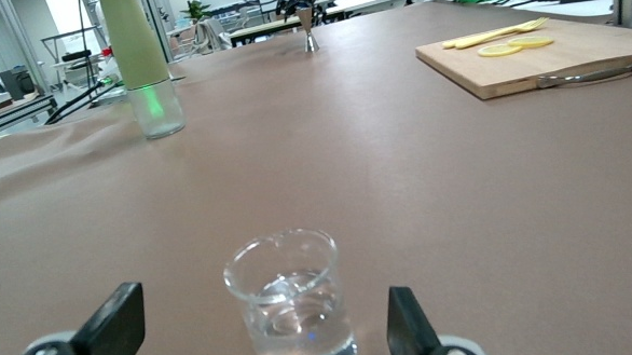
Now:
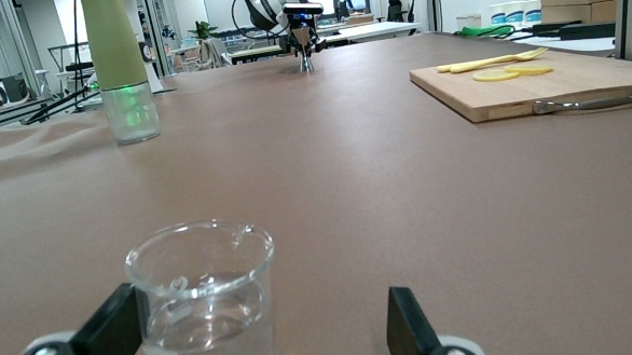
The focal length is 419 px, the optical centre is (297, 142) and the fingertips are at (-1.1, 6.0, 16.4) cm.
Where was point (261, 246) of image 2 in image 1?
[326, 246]
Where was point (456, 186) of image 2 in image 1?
[474, 163]
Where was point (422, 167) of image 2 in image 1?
[440, 147]
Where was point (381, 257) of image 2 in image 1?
[417, 232]
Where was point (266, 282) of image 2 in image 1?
[336, 275]
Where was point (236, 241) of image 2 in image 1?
[306, 243]
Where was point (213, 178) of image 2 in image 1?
[249, 169]
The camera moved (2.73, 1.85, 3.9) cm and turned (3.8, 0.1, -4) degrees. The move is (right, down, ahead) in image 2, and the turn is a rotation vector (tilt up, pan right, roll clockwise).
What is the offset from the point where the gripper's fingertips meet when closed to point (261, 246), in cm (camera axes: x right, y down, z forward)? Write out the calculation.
In image 1: (326, 246)
Lens distortion: small
Corrected for the turn = (326, 246) rotated by (-3.8, -0.1, 4) degrees = (317, 278)
Parallax in x = 317 − 261 = 56 px
Pixels from centre = 317 − 297 = 20 px
Depth = (focal length × move right − pixels from centre × move ahead) ÷ parallax = (419 × 2.73 − 20 × 3.9) ÷ 56 = (1143.87 − 78) ÷ 56 = 1065.87 ÷ 56 = 19.0 cm
Right of the camera = (x − centre x) × depth ÷ focal length = (261 − 297) × 19.0 ÷ 419 = -1.6 cm
Down from the camera = (y − centre y) × depth ÷ focal length = (246 − 142) × 19.0 ÷ 419 = 4.7 cm
From the fingertips = (right, down, depth) − fingertips = (-1.6, 4.7, 19.0) − (-1.1, 6.0, 16.4) = (-0.5, -1.3, 2.6) cm
Between the fingers? no
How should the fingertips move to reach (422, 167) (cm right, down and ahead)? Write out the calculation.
In image 1: (440, 147)
Lens distortion: small
Corrected for the turn = (440, 147) rotated by (-3.8, -0.1, 4) degrees = (438, 185)
Parallax in y = 185 − 167 = 18 px
Pixels from centre = 185 − 142 = 43 px
Depth = (focal length × move down − pixels from centre × move ahead) ÷ parallax = (419 × 1.85 − 43 × 3.9) ÷ 18 = (775.15 − 167.7) ÷ 18 = 607.45 ÷ 18 = 33.7 cm
Right of the camera = (x − centre x) × depth ÷ focal length = (422 − 297) × 33.7 ÷ 419 = 10.1 cm
Down from the camera = (y − centre y) × depth ÷ focal length = (167 − 142) × 33.7 ÷ 419 = 2.0 cm
From the fingertips = (right, down, depth) − fingertips = (10.1, 2.0, 33.7) − (-1.1, 6.0, 16.4) = (11.2, -4.0, 17.3) cm
Between the fingers? no
